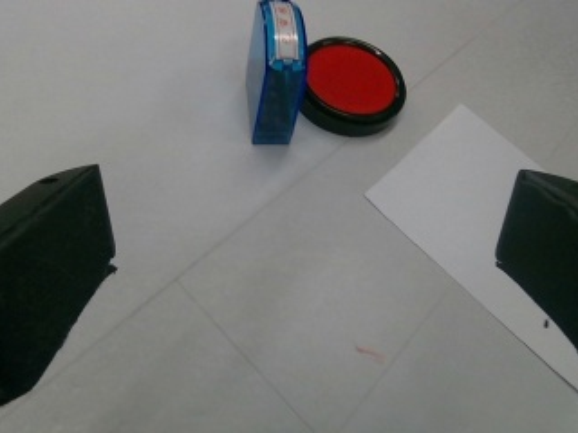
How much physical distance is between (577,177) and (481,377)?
0.489 feet

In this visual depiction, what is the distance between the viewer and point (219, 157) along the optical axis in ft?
0.667

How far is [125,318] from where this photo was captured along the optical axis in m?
0.160

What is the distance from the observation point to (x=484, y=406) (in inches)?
6.76

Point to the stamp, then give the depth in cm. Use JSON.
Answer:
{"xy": [275, 73], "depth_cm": 17.2}

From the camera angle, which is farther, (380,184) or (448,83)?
(448,83)

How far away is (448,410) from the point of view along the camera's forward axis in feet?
0.551

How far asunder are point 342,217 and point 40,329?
0.153 meters

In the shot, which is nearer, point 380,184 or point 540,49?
point 380,184

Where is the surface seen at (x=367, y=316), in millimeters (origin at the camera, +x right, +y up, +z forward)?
(36, -46, 180)

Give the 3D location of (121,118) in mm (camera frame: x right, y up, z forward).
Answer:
(-88, 52, 204)

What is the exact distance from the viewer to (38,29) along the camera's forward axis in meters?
0.221

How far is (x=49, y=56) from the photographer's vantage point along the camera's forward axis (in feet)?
0.700

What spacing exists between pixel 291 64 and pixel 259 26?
31mm

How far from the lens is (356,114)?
0.218 meters

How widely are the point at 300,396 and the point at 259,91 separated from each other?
136 millimetres

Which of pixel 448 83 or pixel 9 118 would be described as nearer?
pixel 9 118

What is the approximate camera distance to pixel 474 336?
18.5 centimetres
